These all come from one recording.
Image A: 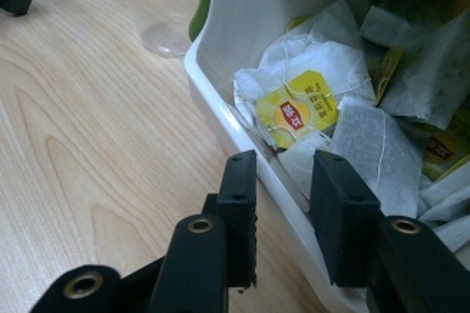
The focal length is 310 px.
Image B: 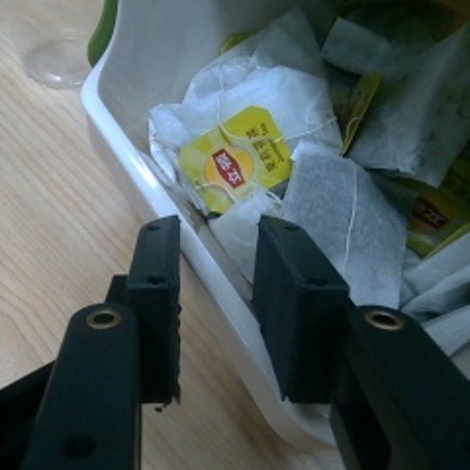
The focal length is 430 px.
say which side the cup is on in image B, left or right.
left
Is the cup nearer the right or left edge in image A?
left
